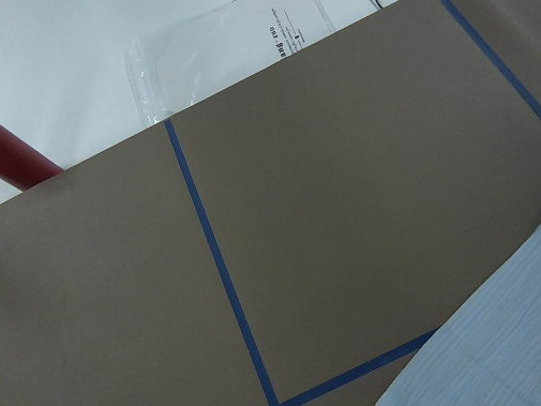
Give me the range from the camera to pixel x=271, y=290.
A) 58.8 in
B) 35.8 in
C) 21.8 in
C

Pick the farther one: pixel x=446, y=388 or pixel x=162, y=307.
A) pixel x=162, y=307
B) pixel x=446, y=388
A

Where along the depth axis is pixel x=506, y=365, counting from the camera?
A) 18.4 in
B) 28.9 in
A

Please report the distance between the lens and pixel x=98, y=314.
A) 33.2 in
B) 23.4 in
B

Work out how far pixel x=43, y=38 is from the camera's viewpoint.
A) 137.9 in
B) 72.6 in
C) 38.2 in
C

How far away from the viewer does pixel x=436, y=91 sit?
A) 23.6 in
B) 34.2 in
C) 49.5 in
A

